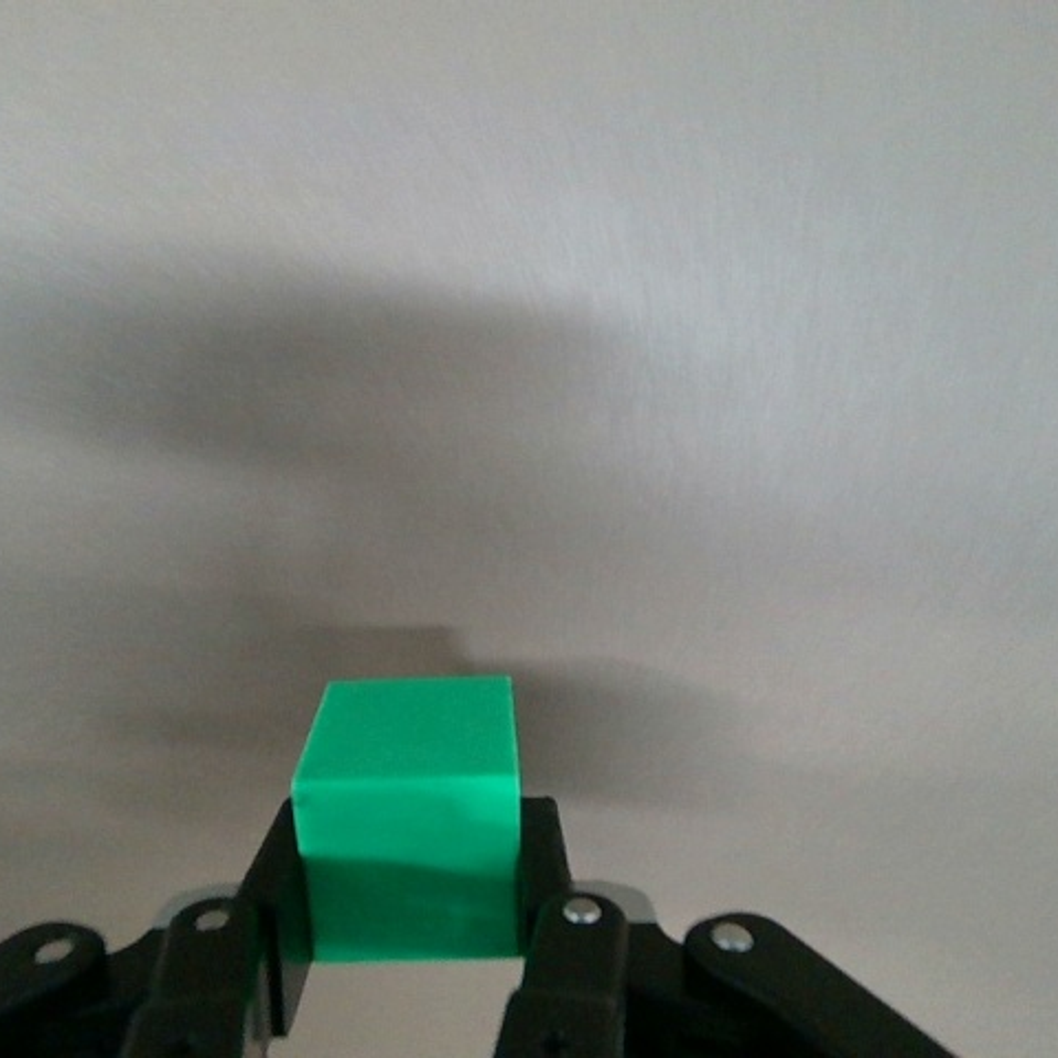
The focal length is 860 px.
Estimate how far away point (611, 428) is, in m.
0.178
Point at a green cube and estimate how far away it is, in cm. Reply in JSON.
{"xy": [408, 770], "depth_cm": 13.3}
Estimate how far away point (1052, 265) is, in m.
0.168
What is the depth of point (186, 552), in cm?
18.6
